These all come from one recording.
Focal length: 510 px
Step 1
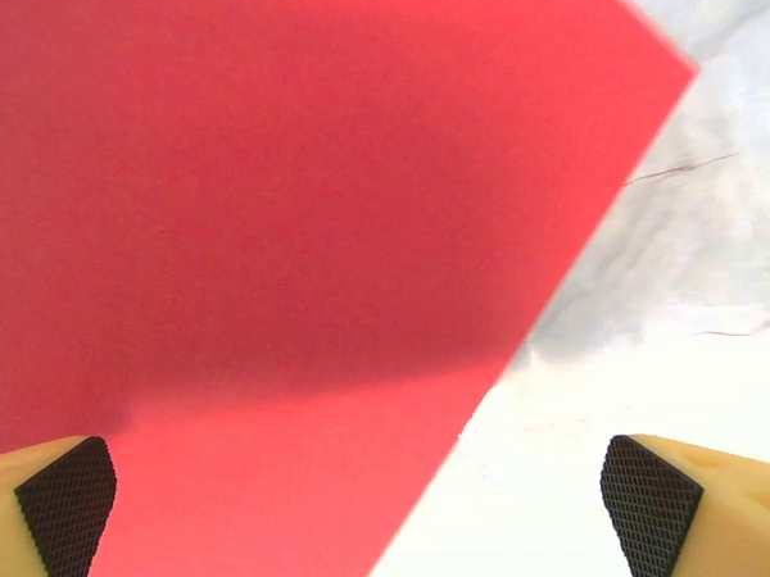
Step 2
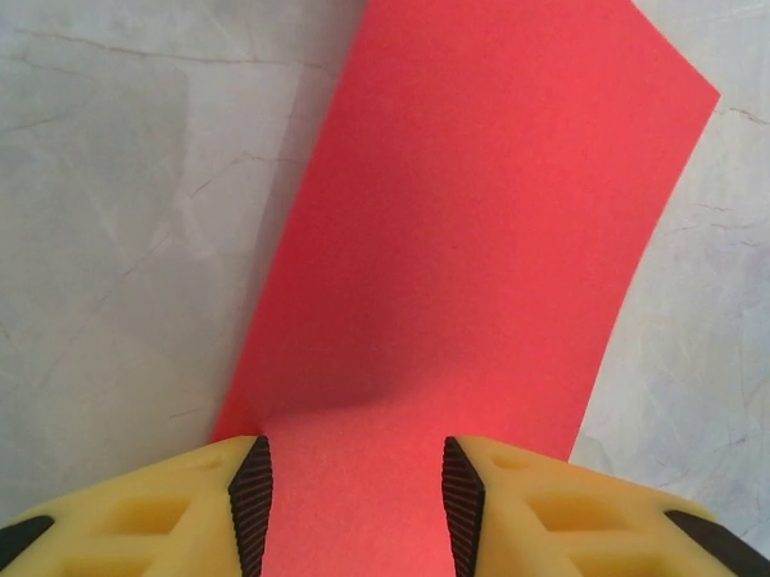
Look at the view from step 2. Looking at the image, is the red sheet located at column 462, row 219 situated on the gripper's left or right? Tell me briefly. Hmm, right.
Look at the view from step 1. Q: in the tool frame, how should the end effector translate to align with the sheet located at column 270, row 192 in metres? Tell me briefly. That's 0.017 meters to the left and 0.042 meters up.
